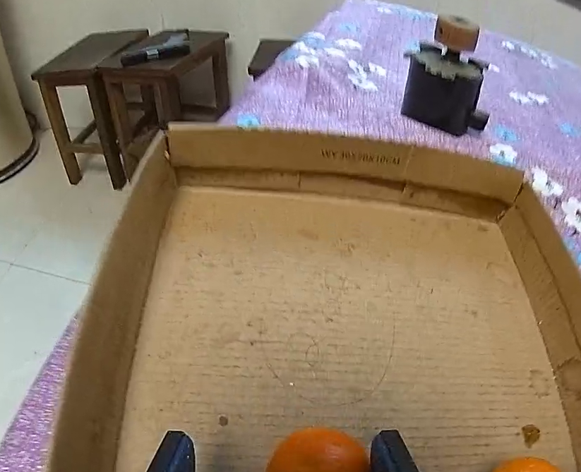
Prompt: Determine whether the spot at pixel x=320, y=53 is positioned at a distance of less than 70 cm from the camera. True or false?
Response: True.

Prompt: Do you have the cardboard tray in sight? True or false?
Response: True.

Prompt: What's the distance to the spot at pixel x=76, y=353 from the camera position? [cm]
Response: 12.1 cm.

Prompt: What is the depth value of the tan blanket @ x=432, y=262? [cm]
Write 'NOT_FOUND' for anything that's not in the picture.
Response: NOT_FOUND

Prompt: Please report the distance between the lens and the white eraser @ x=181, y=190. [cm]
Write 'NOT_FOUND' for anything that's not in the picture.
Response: NOT_FOUND

